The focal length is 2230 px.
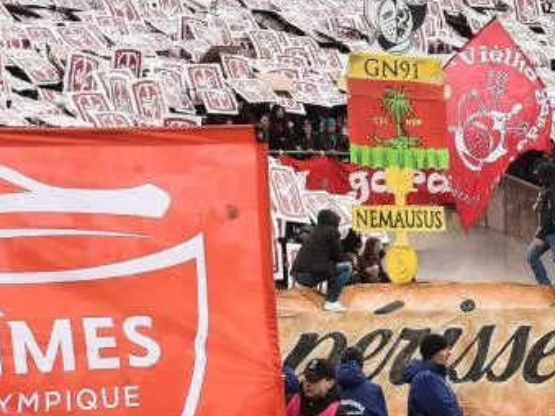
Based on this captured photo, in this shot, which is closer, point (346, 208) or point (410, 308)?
point (410, 308)

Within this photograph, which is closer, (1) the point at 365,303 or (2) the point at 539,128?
(1) the point at 365,303

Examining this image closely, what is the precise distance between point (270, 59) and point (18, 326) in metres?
25.0

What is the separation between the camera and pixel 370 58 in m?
21.3

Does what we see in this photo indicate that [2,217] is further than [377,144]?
No

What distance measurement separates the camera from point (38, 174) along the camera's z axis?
11.6 meters

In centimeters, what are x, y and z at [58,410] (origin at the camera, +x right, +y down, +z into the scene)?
(-110, 102, 1141)

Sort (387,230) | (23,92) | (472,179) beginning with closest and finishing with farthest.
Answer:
(387,230) → (472,179) → (23,92)

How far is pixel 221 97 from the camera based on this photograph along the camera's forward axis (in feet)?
111

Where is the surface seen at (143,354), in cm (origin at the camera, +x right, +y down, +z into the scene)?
(-69, 76, 1171)

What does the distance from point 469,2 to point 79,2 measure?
8.70 meters

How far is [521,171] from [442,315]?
47.6ft

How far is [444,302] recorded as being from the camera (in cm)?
2207

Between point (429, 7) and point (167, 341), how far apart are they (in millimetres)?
28446

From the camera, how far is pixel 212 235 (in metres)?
12.1

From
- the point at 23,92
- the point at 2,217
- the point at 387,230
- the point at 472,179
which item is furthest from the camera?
the point at 23,92

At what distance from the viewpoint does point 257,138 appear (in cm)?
1226

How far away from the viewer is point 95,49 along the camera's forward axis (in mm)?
34837

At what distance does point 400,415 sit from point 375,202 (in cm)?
967

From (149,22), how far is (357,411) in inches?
841

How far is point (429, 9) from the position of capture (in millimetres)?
39696

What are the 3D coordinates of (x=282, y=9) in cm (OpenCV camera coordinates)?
(8, -349, 3916)

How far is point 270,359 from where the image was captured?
39.8 feet
